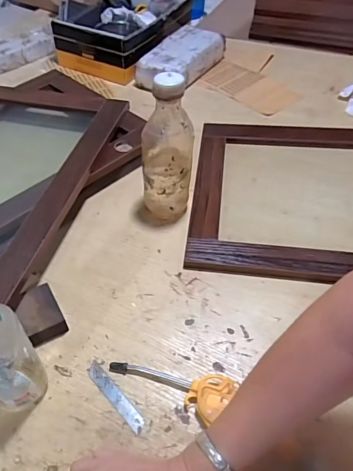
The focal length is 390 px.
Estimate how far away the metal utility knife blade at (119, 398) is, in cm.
45.4
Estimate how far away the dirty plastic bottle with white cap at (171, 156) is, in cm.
56.1
